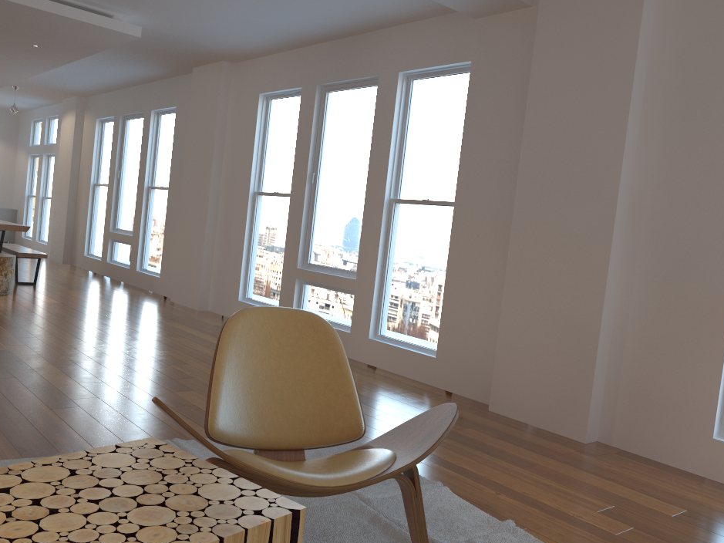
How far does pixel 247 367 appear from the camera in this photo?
2372 mm

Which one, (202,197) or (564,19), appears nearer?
(564,19)

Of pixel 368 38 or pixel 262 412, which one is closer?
pixel 262 412

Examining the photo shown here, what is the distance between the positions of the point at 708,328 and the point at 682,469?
0.75 metres

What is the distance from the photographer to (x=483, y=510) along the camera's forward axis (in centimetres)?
273

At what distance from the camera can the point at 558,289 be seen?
4.07 m

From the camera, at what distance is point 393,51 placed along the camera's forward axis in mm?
5449

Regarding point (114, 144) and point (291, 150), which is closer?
point (291, 150)

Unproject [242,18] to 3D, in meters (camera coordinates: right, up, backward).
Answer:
(-1.00, 2.11, -5.69)

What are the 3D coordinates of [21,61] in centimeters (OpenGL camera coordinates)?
(-382, 235, -759)

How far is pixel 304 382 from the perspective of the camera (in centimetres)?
243

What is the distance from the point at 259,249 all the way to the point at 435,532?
482 cm

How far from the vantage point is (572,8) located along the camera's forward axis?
409 centimetres

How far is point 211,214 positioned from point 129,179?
2792 millimetres

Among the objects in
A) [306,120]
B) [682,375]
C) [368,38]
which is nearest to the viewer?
[682,375]

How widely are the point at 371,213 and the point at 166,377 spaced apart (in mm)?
2145

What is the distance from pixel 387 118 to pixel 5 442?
3.67 m

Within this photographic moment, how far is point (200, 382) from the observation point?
4.28 m

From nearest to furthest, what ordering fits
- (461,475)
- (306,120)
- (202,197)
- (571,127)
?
(461,475), (571,127), (306,120), (202,197)

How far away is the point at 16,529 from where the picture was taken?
1.08m

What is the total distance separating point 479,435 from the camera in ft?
12.5

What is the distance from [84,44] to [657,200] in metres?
5.32

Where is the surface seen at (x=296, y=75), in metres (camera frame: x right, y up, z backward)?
(-0.62, 1.86, -6.46)
